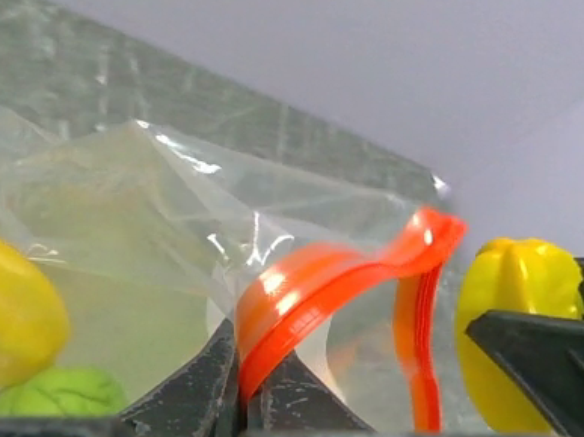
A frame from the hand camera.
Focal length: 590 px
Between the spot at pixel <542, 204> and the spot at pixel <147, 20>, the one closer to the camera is the spot at pixel <147, 20>.
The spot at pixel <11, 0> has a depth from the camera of 24.6 inches.
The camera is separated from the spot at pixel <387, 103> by 34.8 inches.
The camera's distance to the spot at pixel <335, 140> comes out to 35.3 inches.
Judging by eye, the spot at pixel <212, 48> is 29.9 inches from the camera.
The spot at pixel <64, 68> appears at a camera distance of 24.5 inches.
